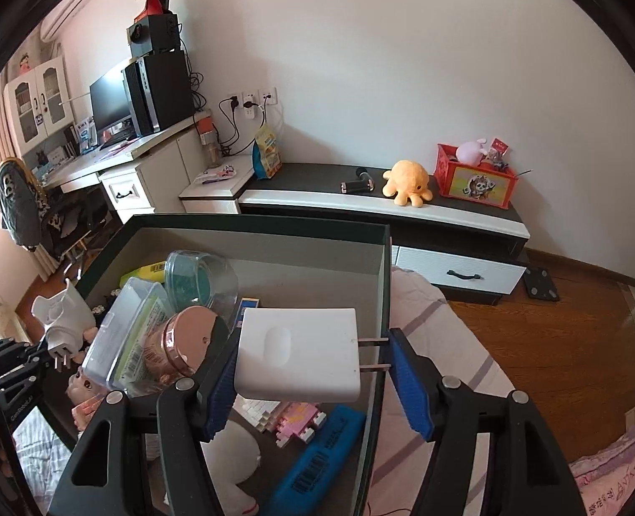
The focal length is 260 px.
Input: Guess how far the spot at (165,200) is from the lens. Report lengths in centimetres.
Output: The depth of the spot at (165,200) is 92.6 centimetres.
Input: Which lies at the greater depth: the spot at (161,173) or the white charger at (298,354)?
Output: When the spot at (161,173) and the white charger at (298,354) are compared by camera distance, the farther is the spot at (161,173).
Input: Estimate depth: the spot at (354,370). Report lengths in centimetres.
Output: From where the picture was taken, the spot at (354,370) is about 9.3 centimetres away.
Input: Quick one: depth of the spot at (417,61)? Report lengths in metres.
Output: In this image, the depth of the spot at (417,61) is roughly 0.753 metres.
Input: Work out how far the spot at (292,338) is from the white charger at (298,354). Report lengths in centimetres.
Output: Measured point to point, the spot at (292,338) and the white charger at (298,354) are 0.8 centimetres apart.
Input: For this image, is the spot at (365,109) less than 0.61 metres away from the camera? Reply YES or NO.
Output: NO.
